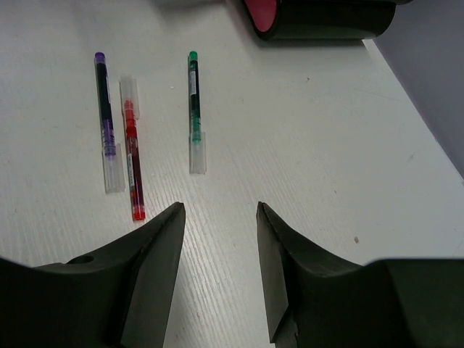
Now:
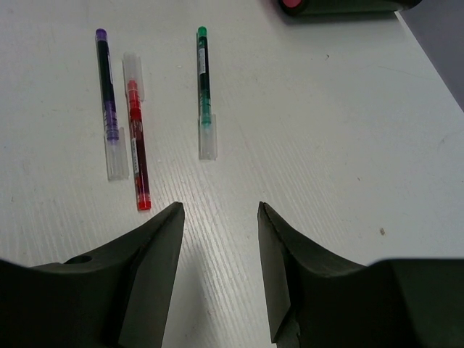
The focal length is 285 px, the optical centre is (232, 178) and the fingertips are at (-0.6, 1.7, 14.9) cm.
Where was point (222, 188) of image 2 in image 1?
[210, 200]
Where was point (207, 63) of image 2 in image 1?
[198, 85]
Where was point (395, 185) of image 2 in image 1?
[368, 198]
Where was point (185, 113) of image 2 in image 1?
[177, 131]
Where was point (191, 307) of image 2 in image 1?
[182, 309]
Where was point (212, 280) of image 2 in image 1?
[201, 285]
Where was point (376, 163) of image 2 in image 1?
[351, 177]
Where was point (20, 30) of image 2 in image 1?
[24, 52]
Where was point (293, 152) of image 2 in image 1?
[276, 167]
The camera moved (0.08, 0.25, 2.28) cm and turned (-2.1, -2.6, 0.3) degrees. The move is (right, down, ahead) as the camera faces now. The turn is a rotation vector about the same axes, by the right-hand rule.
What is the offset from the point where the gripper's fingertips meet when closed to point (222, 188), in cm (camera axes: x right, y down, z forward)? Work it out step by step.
Same point in image 1: (210, 200)
Lens distortion: small
With the camera's turn undone = (210, 200) rotated by (2.1, 2.6, -0.3) degrees = (223, 190)
Shift in y = 190 - 188 = 2 px, too small to triangulate
Estimated depth ≈ 24.2 cm
Right of the camera = (x - centre x) * depth / focal length = (222 - 232) * 24.2 / 285 = -0.8 cm
Down from the camera = (y - centre y) * depth / focal length = (188 - 178) * 24.2 / 285 = 0.8 cm
From the fingertips = (right, down, depth) - fingertips = (-0.8, 0.8, 24.2) - (-0.6, 1.7, 14.9) = (-0.2, -0.9, 9.3) cm
Between the fingers? no
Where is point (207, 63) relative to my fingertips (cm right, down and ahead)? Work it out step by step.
Same point in image 1: (198, 85)
Lens distortion: small
With the camera's turn undone = (198, 85) rotated by (2.1, 2.6, -0.3) degrees = (210, 74)
Shift in y = 74 - 63 = 11 px
Pixels from centre = 74 - 178 = -104 px
Depth = (focal length * move down - pixels from centre * move ahead) / shift = (285 * 0.25 - (-104) * 2.28) / 11 = (71.25 - (-237.12)) / 11 = 308.37 / 11 = 28.0 cm
Right of the camera = (x - centre x) * depth / focal length = (207 - 232) * 28.0 / 285 = -2.5 cm
Down from the camera = (y - centre y) * depth / focal length = (63 - 178) * 28.0 / 285 = -11.3 cm
From the fingertips = (right, down, depth) - fingertips = (-2.5, -11.3, 28.0) - (-0.6, 1.7, 14.9) = (-1.9, -13.0, 13.1) cm
Between the fingers? no
